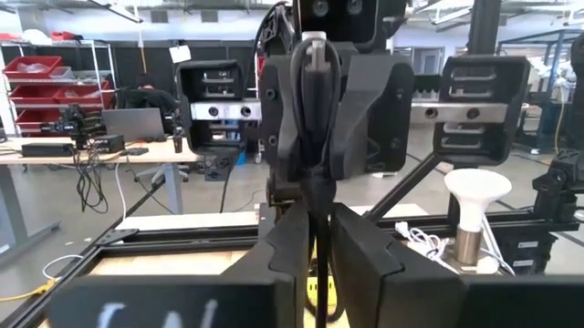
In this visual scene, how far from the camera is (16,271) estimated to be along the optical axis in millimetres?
1963

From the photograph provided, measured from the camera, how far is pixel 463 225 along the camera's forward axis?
501 mm

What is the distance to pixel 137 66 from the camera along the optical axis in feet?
14.499

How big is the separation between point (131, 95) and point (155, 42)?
2.569 m

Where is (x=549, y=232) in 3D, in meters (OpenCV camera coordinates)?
(0.562, 0.146, 0.643)

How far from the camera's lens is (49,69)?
391.3 centimetres

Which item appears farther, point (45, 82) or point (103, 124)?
point (45, 82)

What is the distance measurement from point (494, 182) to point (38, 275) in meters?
2.564

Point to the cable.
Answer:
[314,118]

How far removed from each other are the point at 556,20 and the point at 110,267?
21.372 feet

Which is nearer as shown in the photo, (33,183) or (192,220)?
(192,220)

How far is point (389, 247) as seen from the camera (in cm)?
6.9

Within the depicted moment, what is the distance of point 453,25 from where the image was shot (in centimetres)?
461.8

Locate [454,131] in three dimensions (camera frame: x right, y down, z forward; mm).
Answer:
(91, -20, 167)

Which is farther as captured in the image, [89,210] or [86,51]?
[86,51]

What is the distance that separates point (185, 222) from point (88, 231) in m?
2.381

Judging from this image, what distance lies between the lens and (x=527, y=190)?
3.184 m

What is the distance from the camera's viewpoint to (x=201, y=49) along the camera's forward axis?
4.661 m
